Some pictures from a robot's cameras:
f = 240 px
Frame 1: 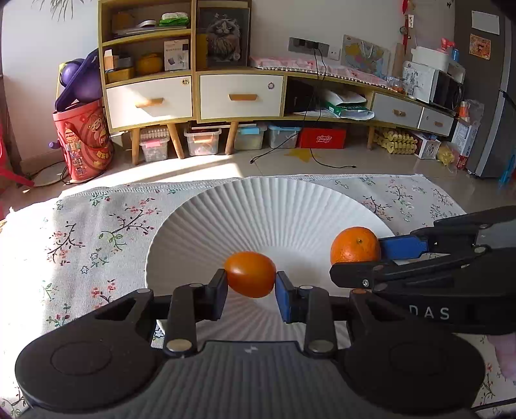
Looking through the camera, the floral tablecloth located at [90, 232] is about 22 cm away.
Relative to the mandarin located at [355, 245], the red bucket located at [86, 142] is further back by 66 cm.
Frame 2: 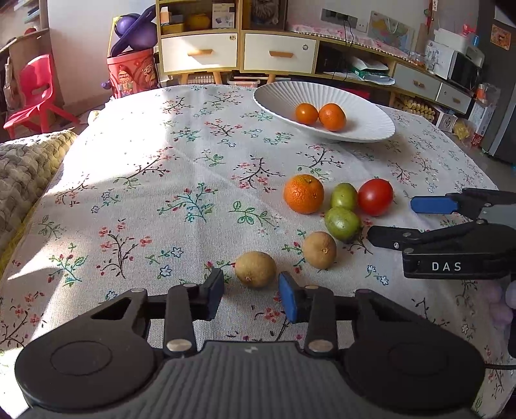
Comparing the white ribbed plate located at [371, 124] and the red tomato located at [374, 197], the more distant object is the white ribbed plate.
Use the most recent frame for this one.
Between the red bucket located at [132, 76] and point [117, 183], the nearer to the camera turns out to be point [117, 183].
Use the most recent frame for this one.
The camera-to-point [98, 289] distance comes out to 14 cm.
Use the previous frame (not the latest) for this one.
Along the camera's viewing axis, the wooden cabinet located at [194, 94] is 85 cm out.
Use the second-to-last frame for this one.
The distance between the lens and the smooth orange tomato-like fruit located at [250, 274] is 14 cm.
